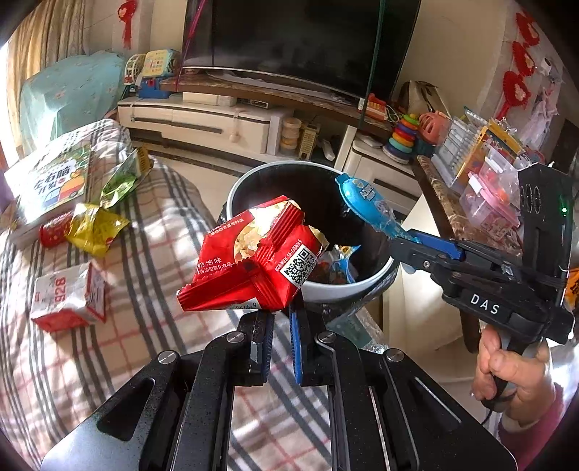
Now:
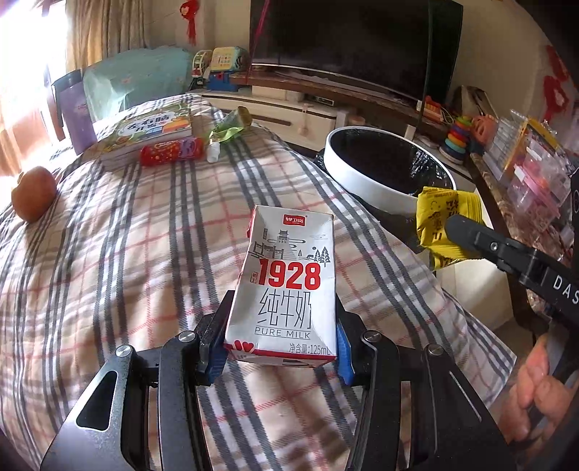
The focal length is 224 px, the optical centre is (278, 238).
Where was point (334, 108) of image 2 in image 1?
[268, 111]
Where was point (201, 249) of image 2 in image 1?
[103, 374]
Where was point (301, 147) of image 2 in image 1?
[234, 154]
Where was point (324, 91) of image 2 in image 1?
[257, 93]
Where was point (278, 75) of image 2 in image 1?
[210, 78]
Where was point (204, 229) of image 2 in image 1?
[100, 352]
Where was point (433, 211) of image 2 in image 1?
moved
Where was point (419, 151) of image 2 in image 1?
hidden
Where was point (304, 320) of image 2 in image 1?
out of view
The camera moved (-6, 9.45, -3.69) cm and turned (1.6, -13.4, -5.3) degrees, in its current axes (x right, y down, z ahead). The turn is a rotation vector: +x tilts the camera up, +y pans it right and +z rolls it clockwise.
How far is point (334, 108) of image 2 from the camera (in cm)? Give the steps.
Match in image 1: (268, 111)
Lens distortion: too large to triangulate
Depth by eye ≈ 103.8 cm
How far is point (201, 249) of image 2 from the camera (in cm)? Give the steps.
Match in image 1: (103, 374)
Lens distortion: too large to triangulate
Depth by eye ≈ 18.1 cm
